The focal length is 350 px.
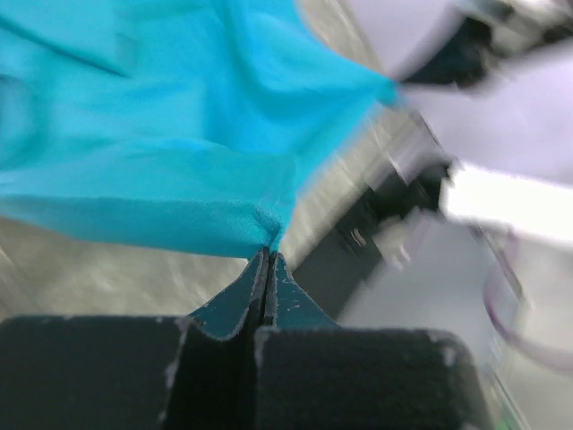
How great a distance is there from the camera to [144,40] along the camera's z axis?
423 millimetres

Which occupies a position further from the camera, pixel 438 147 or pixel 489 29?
pixel 438 147

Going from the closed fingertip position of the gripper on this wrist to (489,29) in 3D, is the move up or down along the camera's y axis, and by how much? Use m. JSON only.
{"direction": "up", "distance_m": 0.188}

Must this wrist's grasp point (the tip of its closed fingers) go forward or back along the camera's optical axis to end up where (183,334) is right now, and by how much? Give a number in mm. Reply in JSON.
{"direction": "back", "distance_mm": 113}

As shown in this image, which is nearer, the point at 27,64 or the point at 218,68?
the point at 27,64

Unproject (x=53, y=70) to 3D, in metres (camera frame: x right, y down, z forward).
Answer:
(-0.240, -0.152, 0.359)

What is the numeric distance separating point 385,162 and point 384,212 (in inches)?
5.00

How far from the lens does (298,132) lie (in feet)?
1.585

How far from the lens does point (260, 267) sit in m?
0.121

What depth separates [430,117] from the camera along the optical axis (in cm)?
76.9

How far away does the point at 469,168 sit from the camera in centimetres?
49.8

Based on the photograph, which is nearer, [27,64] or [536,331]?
[27,64]

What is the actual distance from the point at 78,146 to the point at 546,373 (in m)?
1.139

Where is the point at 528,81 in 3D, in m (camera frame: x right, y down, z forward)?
(0.435, -0.243, 0.619)

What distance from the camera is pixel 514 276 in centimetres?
89.0

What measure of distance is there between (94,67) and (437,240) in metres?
0.657

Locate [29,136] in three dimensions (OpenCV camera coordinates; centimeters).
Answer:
(-24.1, -7.6, 32.7)

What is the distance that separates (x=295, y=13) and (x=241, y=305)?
0.621m

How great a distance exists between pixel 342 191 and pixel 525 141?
403 millimetres

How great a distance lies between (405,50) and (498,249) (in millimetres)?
530

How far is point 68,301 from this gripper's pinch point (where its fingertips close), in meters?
0.282

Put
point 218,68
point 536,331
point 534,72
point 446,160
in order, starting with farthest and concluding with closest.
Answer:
1. point 536,331
2. point 534,72
3. point 446,160
4. point 218,68

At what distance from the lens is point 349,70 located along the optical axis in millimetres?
461

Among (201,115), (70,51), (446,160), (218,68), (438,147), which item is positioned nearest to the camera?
(70,51)

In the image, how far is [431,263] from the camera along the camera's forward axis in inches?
27.18

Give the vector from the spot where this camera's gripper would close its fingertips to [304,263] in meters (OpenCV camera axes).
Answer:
(0.034, 0.049, 0.358)

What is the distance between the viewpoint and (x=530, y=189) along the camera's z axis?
1.457 ft
